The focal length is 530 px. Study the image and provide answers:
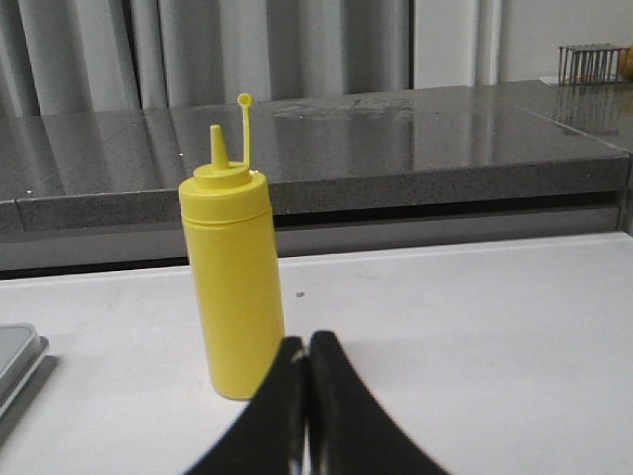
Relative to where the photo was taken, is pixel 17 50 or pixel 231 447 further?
pixel 17 50

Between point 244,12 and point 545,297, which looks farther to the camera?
point 244,12

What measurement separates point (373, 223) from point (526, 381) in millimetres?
262

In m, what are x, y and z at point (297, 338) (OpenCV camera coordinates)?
(-0.004, 0.021, 0.112)

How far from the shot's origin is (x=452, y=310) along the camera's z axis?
1.558ft

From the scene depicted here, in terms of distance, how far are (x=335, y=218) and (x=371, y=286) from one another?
112mm

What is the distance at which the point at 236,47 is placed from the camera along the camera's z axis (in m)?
1.170

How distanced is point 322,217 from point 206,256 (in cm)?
27.4

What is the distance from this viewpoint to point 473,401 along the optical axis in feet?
1.203

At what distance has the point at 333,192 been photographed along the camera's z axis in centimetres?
57.4

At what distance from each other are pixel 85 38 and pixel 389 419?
4.031ft

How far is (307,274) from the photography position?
567mm

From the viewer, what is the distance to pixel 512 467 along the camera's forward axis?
31.3cm

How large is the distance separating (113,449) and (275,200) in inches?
11.81

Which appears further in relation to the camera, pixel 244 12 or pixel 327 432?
pixel 244 12

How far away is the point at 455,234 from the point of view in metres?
0.603

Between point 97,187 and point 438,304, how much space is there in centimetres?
40.2

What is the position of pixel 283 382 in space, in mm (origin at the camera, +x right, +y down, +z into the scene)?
(-6, 25, 92)

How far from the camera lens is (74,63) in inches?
45.40

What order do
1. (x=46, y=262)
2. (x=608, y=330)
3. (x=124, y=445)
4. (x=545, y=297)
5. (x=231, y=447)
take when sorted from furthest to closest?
1. (x=46, y=262)
2. (x=545, y=297)
3. (x=608, y=330)
4. (x=124, y=445)
5. (x=231, y=447)

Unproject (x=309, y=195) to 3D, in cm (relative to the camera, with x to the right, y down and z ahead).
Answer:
(-0.8, -4.5, 57.5)

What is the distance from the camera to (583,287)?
492 mm

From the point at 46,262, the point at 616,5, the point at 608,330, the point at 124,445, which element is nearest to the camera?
the point at 124,445
